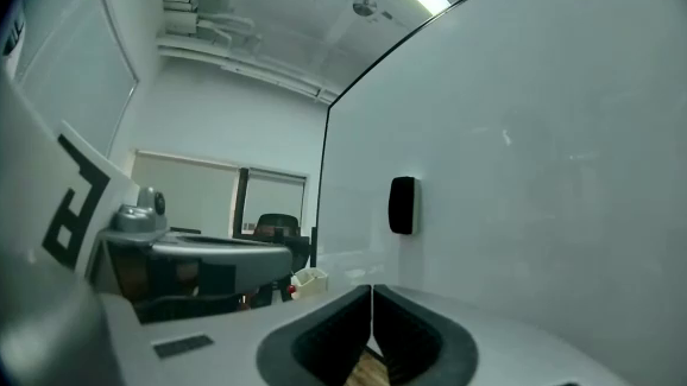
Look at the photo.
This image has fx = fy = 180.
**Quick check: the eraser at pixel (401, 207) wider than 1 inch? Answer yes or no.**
yes

